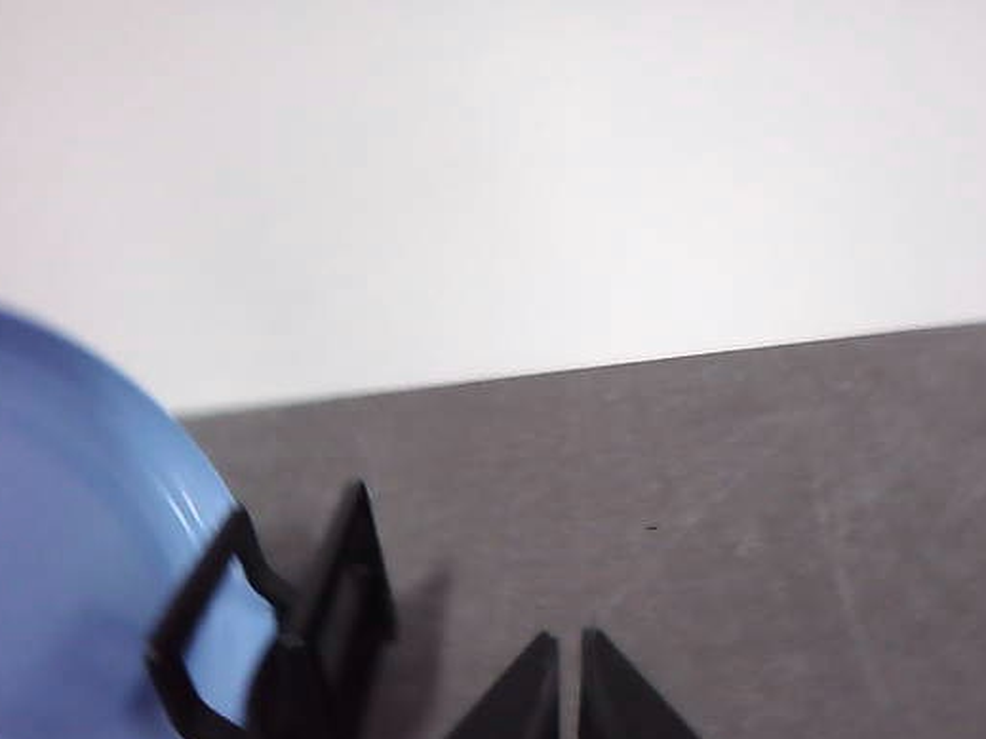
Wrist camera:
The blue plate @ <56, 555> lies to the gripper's left.
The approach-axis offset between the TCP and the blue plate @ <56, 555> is 19.6 centimeters.
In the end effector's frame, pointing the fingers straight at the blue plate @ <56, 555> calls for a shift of 19.9 centimeters left and 8.6 centimeters down.
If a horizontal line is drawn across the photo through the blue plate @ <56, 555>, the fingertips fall below it.
